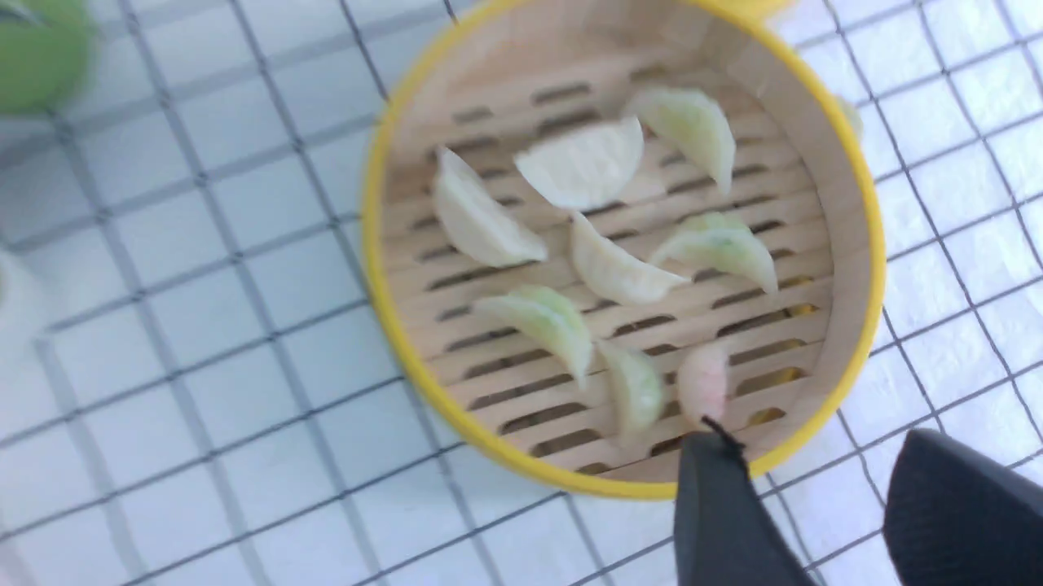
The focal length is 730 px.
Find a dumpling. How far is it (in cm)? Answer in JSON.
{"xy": [486, 234], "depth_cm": 31.2}
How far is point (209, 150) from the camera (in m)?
0.356
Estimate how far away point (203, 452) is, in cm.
34.0
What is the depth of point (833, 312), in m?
0.324
